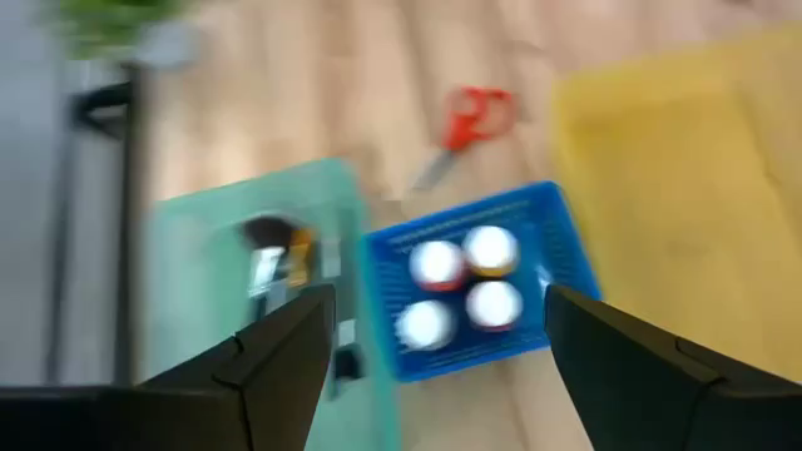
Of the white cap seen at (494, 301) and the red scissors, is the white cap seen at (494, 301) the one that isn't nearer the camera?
no
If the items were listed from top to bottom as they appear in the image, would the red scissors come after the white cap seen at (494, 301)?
no
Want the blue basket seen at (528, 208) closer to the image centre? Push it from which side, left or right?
right
